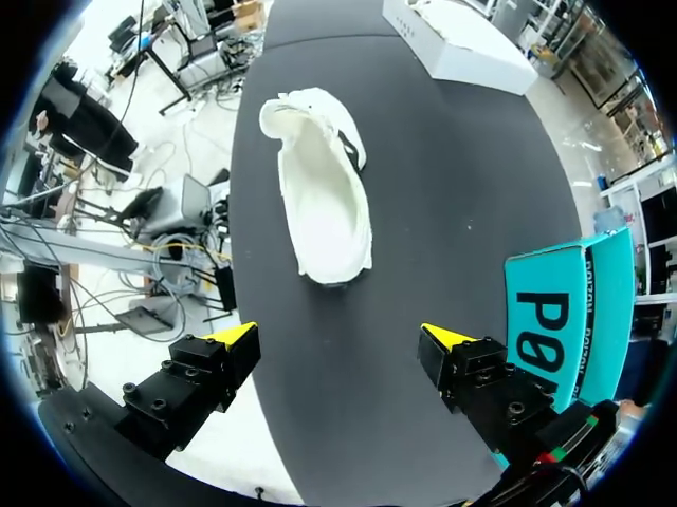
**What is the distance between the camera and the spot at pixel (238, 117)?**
0.337 m.

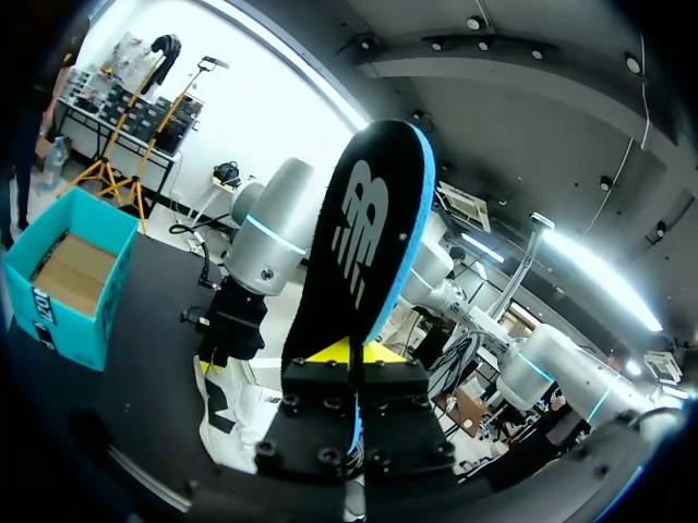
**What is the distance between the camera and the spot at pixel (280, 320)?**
2.254 m.

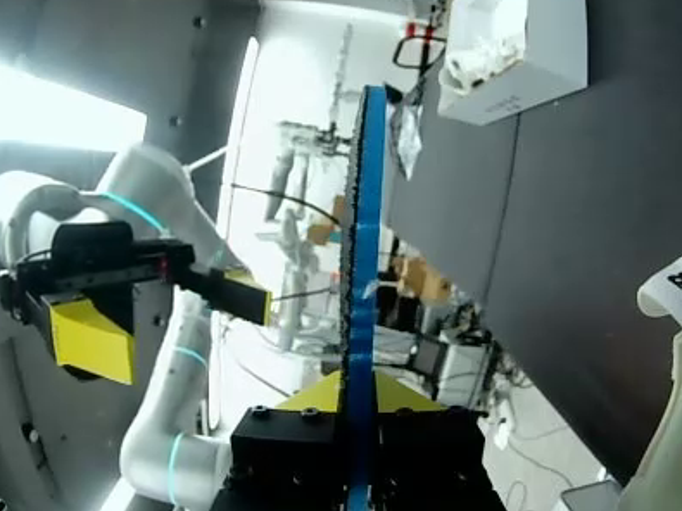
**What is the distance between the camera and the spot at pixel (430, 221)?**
1.058 m.

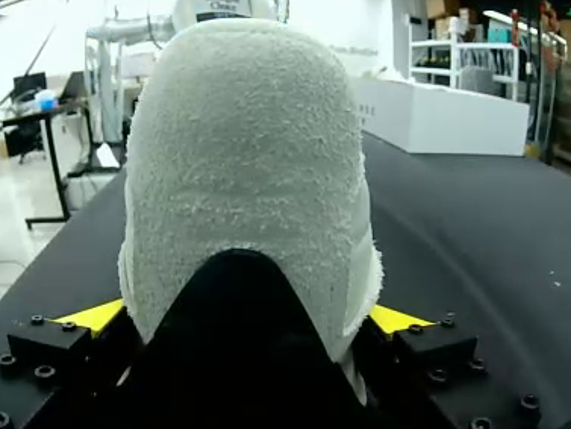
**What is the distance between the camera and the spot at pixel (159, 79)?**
0.069 m.

